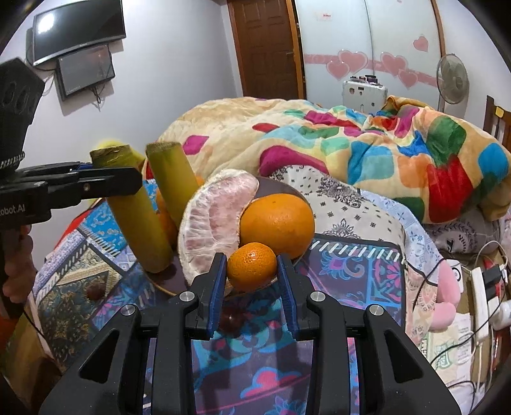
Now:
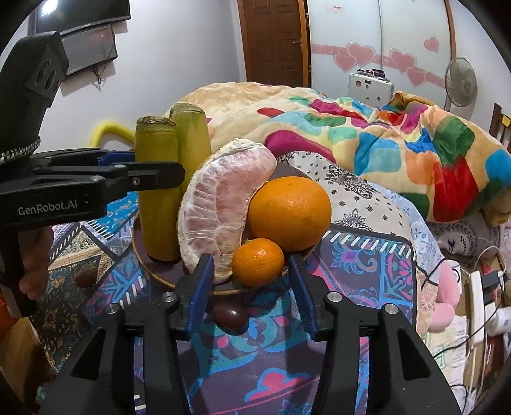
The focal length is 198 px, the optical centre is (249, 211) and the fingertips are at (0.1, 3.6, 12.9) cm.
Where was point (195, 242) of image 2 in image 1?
[195, 260]
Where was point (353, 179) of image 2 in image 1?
[343, 190]
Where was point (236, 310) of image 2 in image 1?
[232, 315]
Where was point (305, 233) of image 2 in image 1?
[290, 244]
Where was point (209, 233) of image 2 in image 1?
[207, 250]
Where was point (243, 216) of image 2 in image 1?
[236, 232]
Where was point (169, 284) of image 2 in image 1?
[173, 294]
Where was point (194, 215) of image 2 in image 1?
[191, 237]
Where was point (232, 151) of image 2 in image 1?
[218, 179]
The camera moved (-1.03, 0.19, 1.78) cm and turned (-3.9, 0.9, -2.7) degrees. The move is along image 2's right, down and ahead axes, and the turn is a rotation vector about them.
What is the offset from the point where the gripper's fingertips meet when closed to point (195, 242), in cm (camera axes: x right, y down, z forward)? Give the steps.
Match in image 1: (195, 260)
Lens distortion: small
Without the rotation = (195, 260) rotated by (3.9, -0.9, 2.7) degrees = (191, 243)
Disparity in x = 191 − 195 = -4 px, too small to triangulate
Depth by eye ≈ 12.7 cm
Right of the camera ≈ -3.6 cm
Down from the camera ≈ 2.1 cm
From the fingertips = (right, down, depth) − fingertips = (-3.6, 2.1, 12.7) − (0.1, 3.6, 12.9) = (-3.7, -1.5, -0.2) cm
Between the fingers? maybe
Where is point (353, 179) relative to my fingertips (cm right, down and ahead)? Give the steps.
Match in image 1: (343, 190)
Lens distortion: too large to triangulate
Depth by eye ≈ 24.2 cm
Right of the camera ≈ 14.2 cm
Down from the camera ≈ -4.4 cm
From the fingertips = (right, down, depth) − fingertips = (14.2, -4.4, 24.2) − (0.1, 3.6, 12.9) = (14.1, -8.0, 11.3) cm
Between the fingers? no
